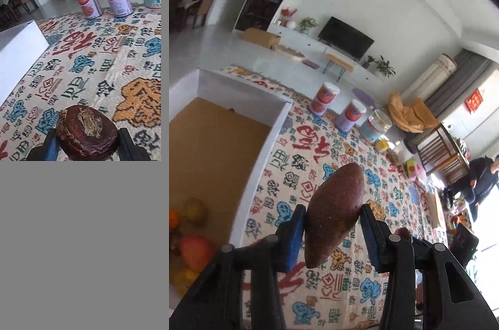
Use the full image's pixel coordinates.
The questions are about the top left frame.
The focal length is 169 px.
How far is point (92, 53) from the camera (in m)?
0.386
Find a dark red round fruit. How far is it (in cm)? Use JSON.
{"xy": [87, 138], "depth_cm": 9.7}
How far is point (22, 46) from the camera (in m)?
0.436
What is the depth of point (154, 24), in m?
0.372
